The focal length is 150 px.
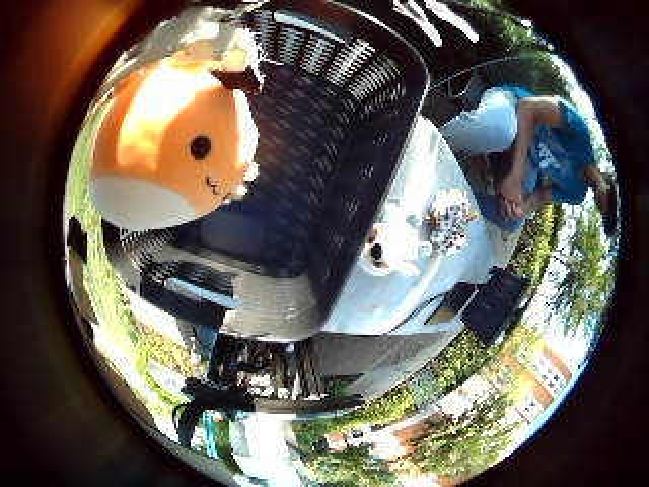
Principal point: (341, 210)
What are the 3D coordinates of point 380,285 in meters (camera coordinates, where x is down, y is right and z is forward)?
(0.153, 0.104, 0.361)

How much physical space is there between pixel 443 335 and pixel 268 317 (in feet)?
11.362

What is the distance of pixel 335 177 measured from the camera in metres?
0.221

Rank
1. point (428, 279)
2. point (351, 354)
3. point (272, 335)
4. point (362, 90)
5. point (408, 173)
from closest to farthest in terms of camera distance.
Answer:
point (272, 335)
point (362, 90)
point (408, 173)
point (428, 279)
point (351, 354)

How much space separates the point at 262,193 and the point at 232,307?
26.5cm

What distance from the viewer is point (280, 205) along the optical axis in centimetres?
22.7

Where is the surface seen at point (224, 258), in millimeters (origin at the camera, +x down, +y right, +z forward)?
(56, -186, 207)

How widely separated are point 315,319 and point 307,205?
16.3cm

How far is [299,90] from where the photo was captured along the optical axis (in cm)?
18.1

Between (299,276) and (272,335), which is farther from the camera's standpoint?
(299,276)

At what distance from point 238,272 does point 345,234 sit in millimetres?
180

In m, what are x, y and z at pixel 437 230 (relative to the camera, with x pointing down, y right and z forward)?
(0.014, 0.237, 0.328)

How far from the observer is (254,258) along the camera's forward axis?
23.5 cm

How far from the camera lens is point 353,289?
0.339 m

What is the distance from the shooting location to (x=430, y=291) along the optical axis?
0.459 m

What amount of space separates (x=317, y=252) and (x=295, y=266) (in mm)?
71

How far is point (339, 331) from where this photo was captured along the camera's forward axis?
0.390 metres

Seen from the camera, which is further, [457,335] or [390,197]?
[457,335]

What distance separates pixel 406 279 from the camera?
0.386 metres

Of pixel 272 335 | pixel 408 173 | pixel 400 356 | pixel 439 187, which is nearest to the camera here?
pixel 272 335

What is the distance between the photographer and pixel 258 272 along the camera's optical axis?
8.83 inches

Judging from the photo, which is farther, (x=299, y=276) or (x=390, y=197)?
(x=390, y=197)

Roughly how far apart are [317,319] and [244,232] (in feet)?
0.564
